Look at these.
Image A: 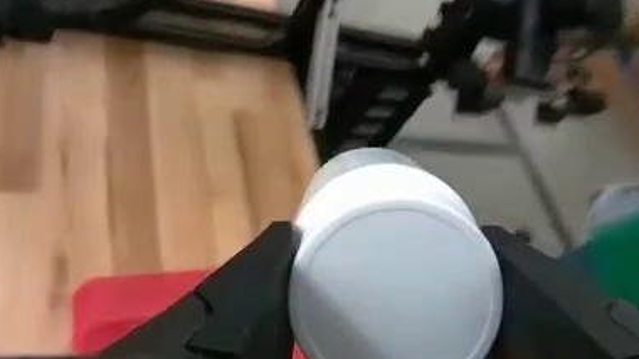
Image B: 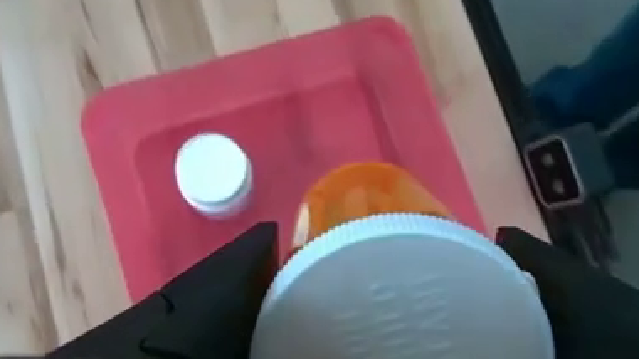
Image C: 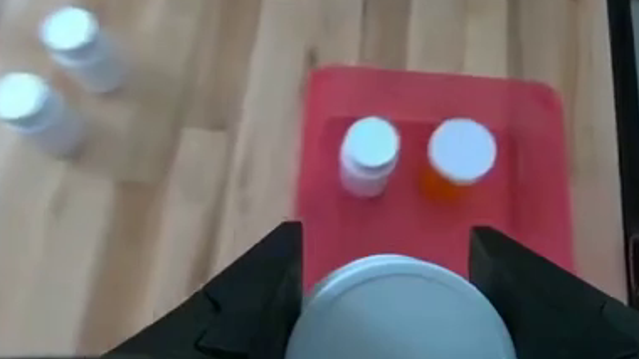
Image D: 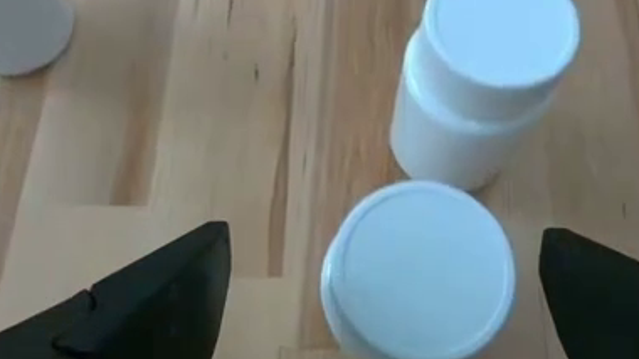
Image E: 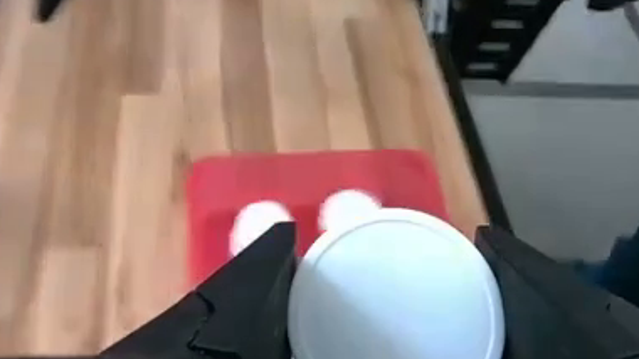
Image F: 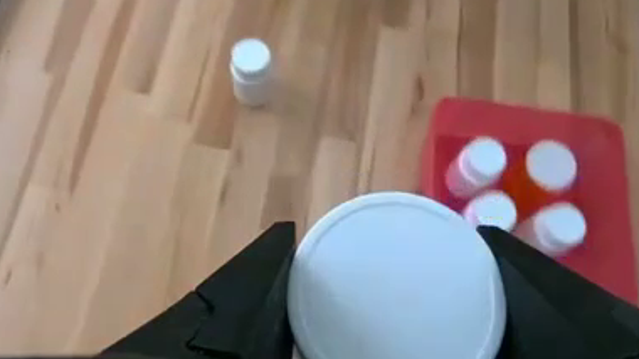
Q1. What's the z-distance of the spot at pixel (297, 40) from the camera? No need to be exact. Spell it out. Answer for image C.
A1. nineteen inches

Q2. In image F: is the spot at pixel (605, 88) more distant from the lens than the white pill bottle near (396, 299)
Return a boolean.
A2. true

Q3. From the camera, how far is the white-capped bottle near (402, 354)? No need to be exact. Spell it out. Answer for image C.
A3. three inches

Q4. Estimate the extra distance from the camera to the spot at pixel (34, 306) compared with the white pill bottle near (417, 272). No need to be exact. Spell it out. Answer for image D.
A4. three inches

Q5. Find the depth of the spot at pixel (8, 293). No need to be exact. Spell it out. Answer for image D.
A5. seven inches

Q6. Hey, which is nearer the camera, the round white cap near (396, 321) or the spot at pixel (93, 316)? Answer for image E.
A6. the round white cap near (396, 321)

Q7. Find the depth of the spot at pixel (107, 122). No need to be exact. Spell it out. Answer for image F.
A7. twenty-two inches

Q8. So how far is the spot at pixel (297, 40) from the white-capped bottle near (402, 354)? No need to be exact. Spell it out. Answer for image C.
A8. seventeen inches

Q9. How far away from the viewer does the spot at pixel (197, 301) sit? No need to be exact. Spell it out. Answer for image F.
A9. three inches

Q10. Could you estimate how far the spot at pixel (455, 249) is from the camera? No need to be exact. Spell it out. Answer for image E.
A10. four inches

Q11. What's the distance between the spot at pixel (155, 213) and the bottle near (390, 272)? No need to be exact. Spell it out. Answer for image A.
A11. eighteen inches

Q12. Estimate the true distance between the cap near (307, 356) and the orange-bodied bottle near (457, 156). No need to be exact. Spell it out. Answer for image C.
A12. twelve inches

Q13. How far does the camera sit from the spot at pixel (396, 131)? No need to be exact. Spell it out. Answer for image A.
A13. thirty-four inches

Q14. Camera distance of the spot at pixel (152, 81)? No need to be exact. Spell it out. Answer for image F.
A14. twenty-two inches

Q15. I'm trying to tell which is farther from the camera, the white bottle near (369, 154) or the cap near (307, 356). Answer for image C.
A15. the white bottle

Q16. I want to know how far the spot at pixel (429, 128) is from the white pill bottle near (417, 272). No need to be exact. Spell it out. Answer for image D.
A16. two inches

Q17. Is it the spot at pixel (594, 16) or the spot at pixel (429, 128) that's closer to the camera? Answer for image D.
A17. the spot at pixel (429, 128)

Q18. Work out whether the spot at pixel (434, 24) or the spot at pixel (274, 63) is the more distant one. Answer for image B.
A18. the spot at pixel (434, 24)

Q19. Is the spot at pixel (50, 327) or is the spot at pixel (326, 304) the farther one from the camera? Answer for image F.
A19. the spot at pixel (50, 327)

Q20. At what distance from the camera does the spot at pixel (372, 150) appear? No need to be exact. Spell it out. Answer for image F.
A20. twenty-two inches

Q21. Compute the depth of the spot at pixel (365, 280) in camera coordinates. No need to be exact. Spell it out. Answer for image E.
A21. three inches

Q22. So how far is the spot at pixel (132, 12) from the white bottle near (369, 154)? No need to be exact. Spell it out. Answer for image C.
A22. ten inches

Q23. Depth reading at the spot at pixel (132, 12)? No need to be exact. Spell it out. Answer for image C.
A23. nineteen inches

